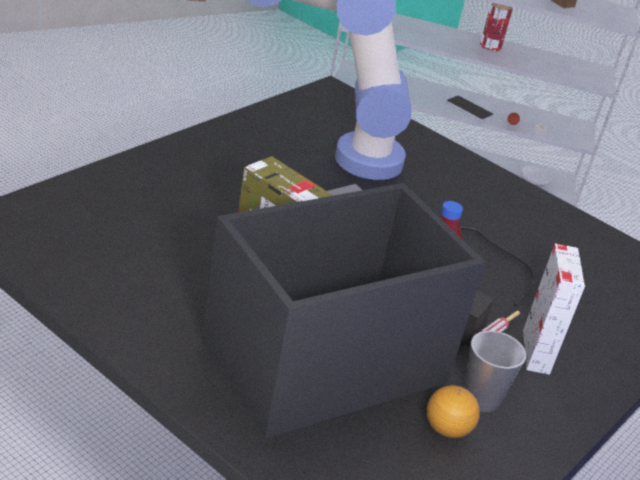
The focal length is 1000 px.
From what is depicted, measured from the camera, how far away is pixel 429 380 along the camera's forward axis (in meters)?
1.421

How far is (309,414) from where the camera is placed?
4.334 feet

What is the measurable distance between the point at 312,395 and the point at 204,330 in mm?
208

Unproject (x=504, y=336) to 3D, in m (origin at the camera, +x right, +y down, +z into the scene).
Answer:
(0.260, 0.136, 1.408)

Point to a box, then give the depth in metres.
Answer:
[553,308], 1.431 metres

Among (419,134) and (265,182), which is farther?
(419,134)

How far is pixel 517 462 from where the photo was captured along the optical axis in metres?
1.341

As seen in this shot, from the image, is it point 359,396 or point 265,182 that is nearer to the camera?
point 359,396

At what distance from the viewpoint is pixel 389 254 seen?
1501 mm

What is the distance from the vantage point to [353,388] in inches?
52.66

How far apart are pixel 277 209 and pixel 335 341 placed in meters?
0.205

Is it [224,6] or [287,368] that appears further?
[224,6]

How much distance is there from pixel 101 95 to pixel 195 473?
1.630m

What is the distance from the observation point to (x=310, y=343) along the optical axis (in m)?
1.235

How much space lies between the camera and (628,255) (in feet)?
5.932

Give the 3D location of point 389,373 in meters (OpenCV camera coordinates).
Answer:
(0.095, 0.182, 1.360)

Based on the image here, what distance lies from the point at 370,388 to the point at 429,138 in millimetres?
819

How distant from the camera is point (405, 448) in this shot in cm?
132.9
